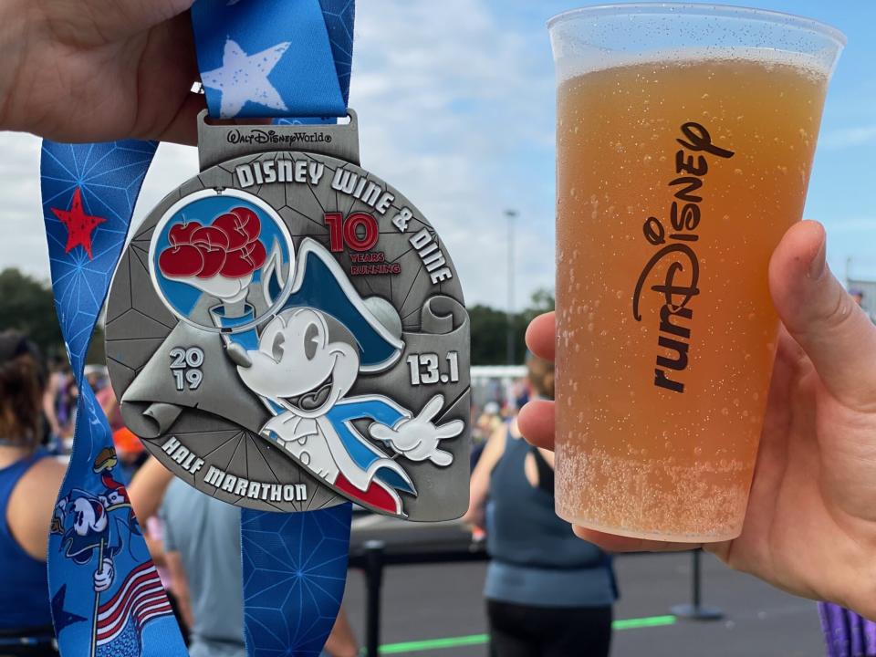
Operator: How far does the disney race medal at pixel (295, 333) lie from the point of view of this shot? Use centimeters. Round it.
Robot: 33
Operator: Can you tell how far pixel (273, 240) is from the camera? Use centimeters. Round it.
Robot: 32
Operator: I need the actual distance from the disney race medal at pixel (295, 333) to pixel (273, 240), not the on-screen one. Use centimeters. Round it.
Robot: 2
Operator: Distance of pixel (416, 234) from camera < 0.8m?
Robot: yes
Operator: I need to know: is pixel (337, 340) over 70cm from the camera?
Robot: no
